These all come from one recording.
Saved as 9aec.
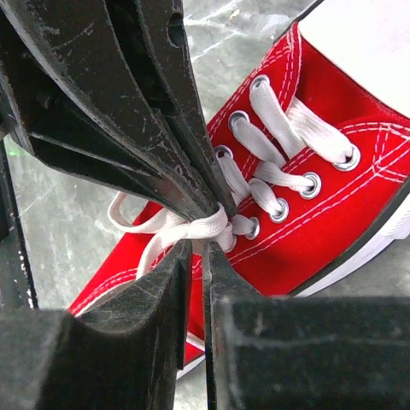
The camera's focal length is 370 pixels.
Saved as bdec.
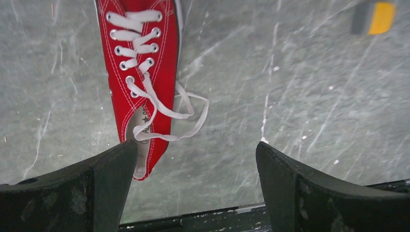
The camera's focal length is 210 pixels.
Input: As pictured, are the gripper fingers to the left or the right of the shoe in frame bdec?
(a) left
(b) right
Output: b
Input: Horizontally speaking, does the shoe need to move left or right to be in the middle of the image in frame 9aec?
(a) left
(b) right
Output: a
